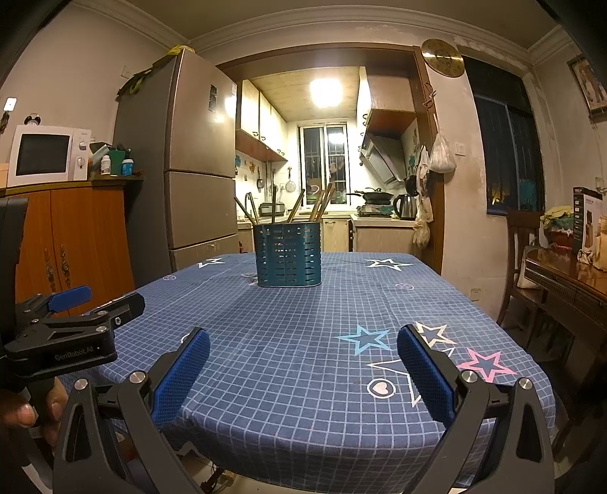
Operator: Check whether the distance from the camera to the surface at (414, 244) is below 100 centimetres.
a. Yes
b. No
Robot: b.
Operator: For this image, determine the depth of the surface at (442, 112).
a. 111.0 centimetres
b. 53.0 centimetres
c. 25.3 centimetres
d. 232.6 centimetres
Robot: a.
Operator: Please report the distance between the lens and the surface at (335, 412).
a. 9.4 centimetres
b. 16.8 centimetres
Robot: b.
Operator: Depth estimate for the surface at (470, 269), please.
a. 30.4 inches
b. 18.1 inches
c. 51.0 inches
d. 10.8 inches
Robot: c.
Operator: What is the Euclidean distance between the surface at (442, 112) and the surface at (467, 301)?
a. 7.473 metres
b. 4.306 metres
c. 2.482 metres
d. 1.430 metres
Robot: d.
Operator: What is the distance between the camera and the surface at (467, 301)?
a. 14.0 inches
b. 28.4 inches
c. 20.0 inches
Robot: a.
